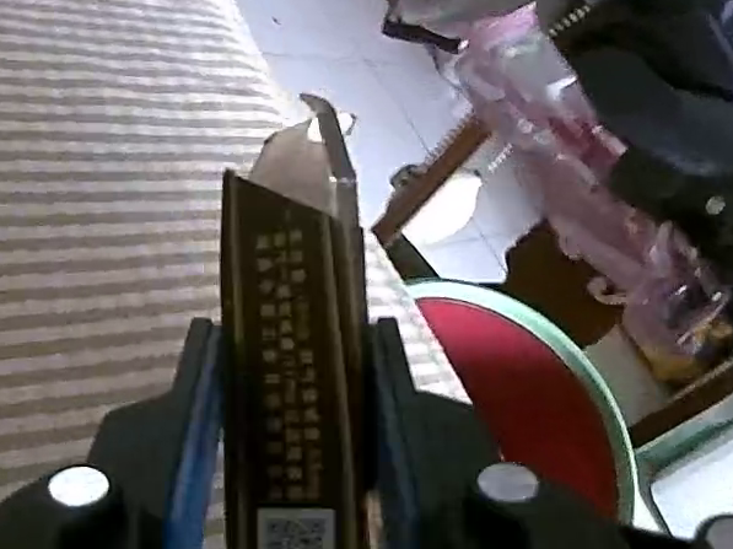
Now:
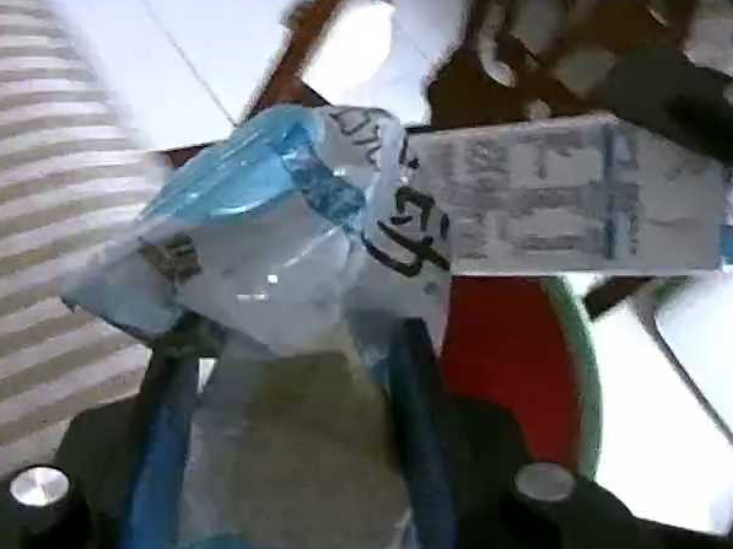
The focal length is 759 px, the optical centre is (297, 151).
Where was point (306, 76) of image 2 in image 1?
[404, 229]
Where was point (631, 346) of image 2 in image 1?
hidden
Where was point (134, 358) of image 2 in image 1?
hidden
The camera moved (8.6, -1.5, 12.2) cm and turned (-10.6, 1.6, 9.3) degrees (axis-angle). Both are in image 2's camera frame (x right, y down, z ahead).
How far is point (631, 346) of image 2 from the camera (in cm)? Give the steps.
Same point in image 1: hidden, so can't triangulate
Depth by eye: about 141.3 cm
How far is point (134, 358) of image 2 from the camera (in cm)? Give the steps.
Same point in image 1: hidden, so can't triangulate
Depth by eye: about 18.5 cm
